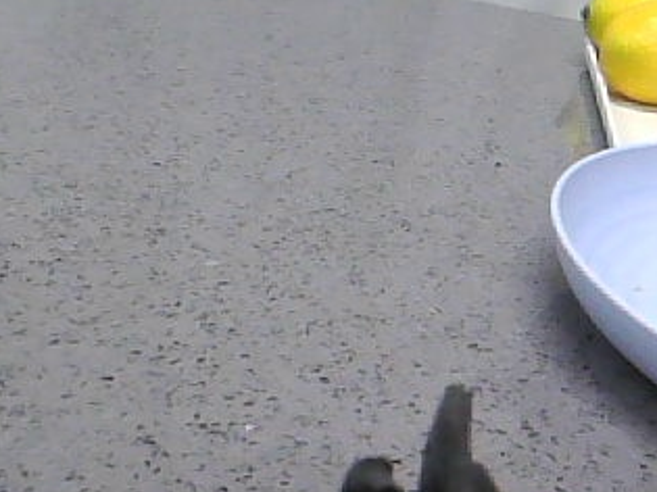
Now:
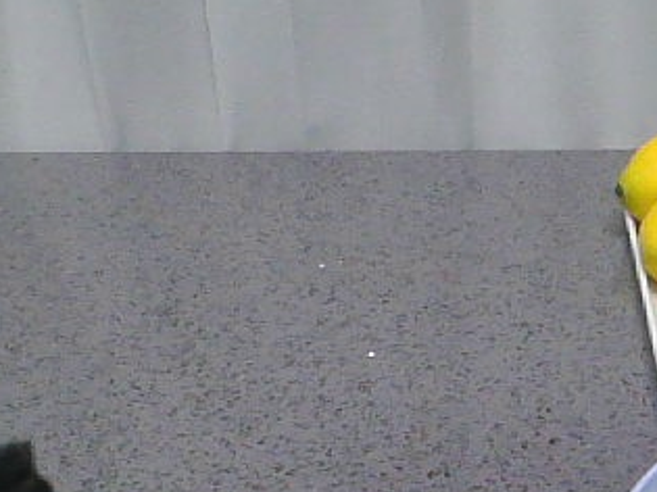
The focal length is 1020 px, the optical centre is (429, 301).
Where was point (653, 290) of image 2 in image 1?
[608, 91]
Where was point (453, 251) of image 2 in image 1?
[413, 43]
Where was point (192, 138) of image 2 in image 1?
out of view
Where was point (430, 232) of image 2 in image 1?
[391, 29]
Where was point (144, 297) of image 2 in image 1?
[92, 9]
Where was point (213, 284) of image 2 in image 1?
[166, 16]
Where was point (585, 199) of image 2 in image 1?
[544, 39]
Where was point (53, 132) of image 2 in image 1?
out of view
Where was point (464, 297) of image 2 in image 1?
[420, 70]
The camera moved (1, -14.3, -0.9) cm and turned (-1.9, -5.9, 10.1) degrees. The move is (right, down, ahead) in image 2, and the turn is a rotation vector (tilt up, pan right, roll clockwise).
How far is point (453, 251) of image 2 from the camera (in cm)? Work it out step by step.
Same point in image 1: (413, 43)
Lens distortion: small
Corrected for the turn = (413, 43) rotated by (1.9, 5.9, -10.1) degrees = (469, 4)
Disparity in y = 4 − 251 = -247 px
Pixels from centre = 4 − 301 = -297 px
Depth = (focal length × move down − pixels from centre × move ahead) / disparity = (1020 × (-14.3) − (-297) × (-0.9)) / (-247) = (-14586 − 267.3) / (-247) = -14853.3 / (-247) = 60.1 cm
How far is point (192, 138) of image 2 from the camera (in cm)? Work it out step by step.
Same point in image 1: out of view, so can't triangulate
Depth ≈ 75.6 cm
